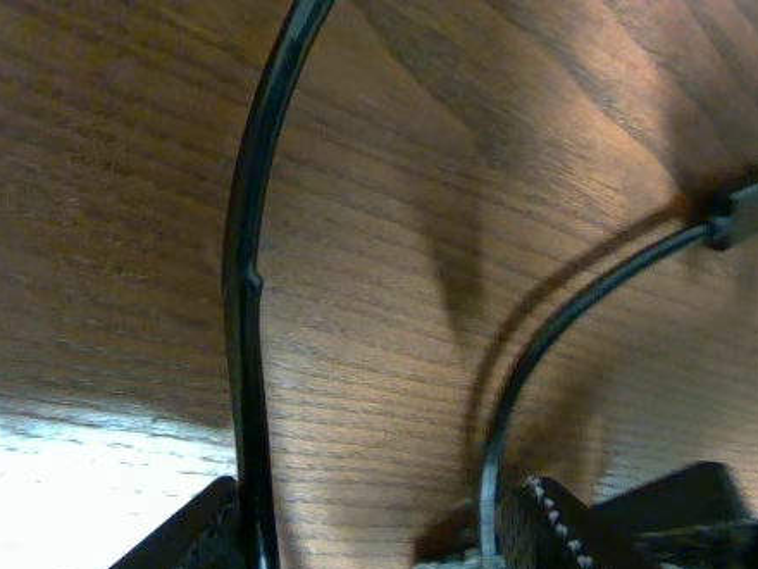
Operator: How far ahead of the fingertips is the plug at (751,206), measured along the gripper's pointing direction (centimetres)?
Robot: The axial distance from the jaws to the plug at (751,206) is 7.0 centimetres.
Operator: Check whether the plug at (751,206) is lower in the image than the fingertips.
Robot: No.
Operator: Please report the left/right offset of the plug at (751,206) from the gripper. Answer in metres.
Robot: The left/right displacement of the plug at (751,206) relative to the tool tip is 0.095 metres to the right.
